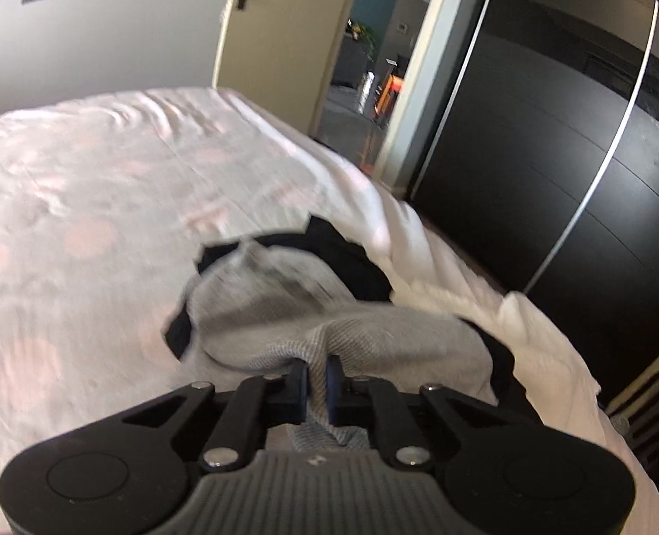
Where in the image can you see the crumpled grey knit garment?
(367, 334)

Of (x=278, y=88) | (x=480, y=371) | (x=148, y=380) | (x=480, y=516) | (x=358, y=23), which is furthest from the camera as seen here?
(x=358, y=23)

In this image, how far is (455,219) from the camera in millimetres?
1449

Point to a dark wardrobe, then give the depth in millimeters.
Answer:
(542,143), 1018 millimeters

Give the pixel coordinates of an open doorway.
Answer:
(367, 68)

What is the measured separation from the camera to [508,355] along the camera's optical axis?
20.9 centimetres

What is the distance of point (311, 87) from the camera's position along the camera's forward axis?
6.194ft

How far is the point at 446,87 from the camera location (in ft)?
4.314

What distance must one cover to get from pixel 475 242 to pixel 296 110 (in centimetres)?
136.9

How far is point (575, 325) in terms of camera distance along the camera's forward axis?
3.338 ft

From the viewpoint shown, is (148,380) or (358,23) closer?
(148,380)

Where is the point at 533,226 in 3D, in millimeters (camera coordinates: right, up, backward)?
(819, 176, -1128)

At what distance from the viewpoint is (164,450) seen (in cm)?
5.0

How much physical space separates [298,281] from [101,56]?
1.784 m

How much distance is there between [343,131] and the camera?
3043mm

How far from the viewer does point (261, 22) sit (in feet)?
4.457

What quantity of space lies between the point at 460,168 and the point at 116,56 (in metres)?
1.800

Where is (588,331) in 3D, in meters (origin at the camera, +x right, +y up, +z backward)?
(1.019, -0.231, -0.966)

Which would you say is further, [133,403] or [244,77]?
[244,77]

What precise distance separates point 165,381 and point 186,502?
0.710 ft
